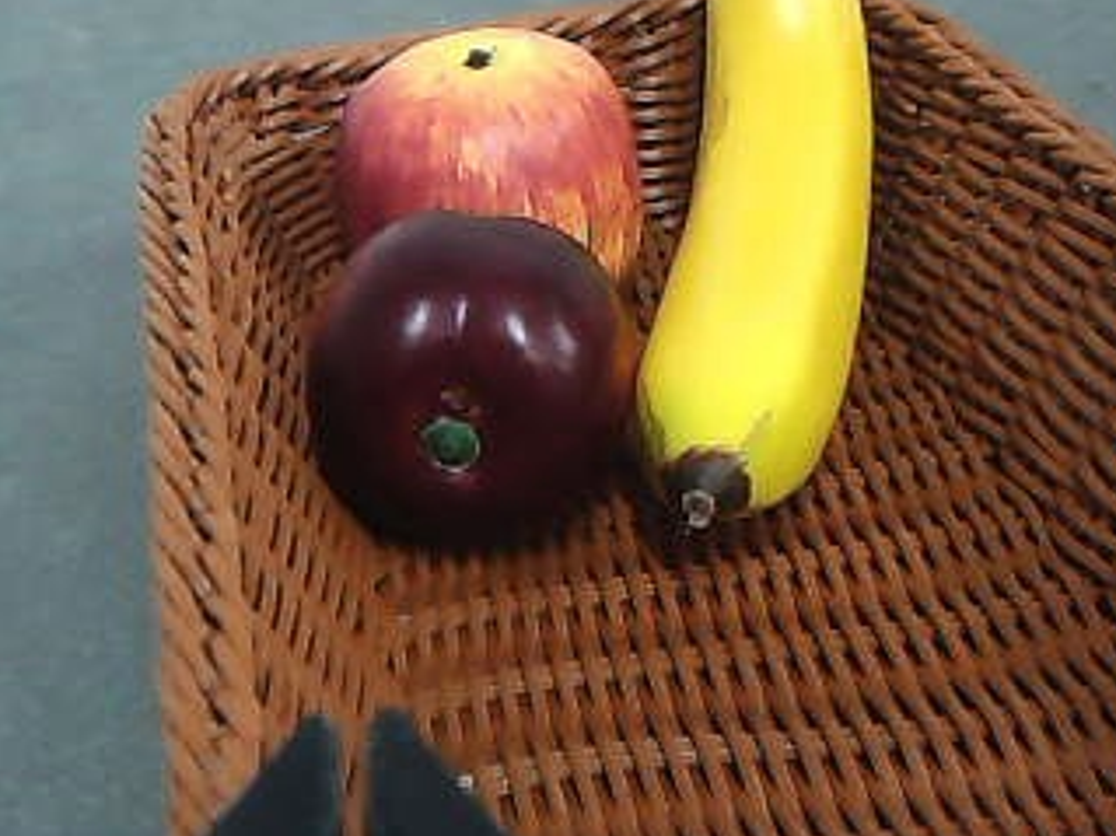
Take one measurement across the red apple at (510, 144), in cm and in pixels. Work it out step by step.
Physical size ≈ 6.7 cm
Endpoints: (340, 123), (638, 160)
Size in the image = √((638 − 340)² + (160 − 123)²) = 300 px
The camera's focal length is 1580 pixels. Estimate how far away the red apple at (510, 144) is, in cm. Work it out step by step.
Distance from the camera = focal length × physical size ÷ size in the image = 1580 × 6.7 ÷ 300 = 35.3 cm
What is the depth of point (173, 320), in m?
0.30
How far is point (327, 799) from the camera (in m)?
0.10
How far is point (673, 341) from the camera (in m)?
0.30
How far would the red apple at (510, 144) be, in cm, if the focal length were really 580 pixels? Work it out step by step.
Distance from the camera = focal length × physical size ÷ size in the image = 580 × 6.7 ÷ 300 = 13.0 cm
